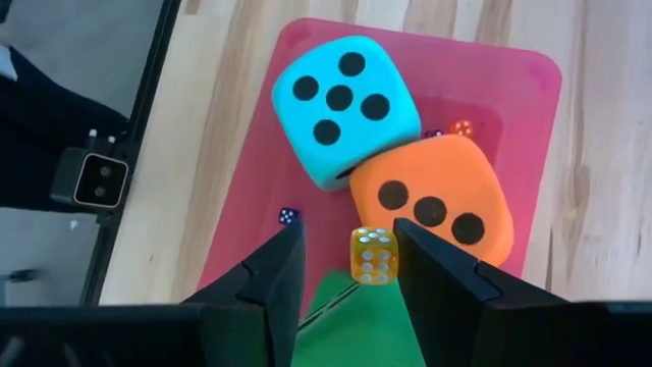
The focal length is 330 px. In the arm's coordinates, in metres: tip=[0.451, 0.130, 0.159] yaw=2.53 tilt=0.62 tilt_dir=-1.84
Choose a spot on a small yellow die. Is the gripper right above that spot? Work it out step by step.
Small yellow die: at (374, 254)
Where the gripper would land: (355, 239)
Offset right in the image ≈ 0.007 m
Offset up in the image ≈ -0.005 m
Image right, in the arm's axes = (cos(yaw), sin(yaw)) = (cos(2.53), sin(2.53)) = (-0.819, 0.574)
Image up, in the arm's axes = (-sin(yaw), cos(yaw)) = (-0.574, -0.819)
Move = offset right × image right + offset up × image up = 0.007 × (-0.819, 0.574) + (-0.005) × (-0.574, -0.819) = (-0.003, 0.008) m
Target = tip + move = (0.451, 0.130) + (-0.003, 0.008) = (0.448, 0.138) m
Distance to move = √((-0.003)² + 0.008²) = 0.009 m
Lined up (within 0.02 m)? 0.009 < 0.02, so yes
